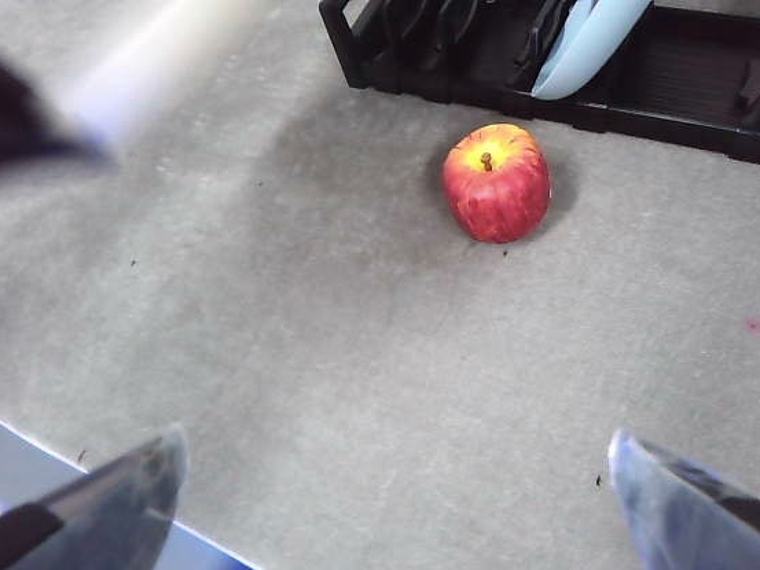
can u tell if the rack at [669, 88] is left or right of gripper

right

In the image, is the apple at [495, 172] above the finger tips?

yes

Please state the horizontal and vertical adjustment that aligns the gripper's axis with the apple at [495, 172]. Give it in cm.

5.7 right; 2.3 up

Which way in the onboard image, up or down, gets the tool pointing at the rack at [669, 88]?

up

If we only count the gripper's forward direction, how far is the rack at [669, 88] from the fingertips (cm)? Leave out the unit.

36.9

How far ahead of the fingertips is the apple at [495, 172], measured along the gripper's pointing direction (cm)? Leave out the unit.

27.7

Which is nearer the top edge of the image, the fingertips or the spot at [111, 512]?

the fingertips

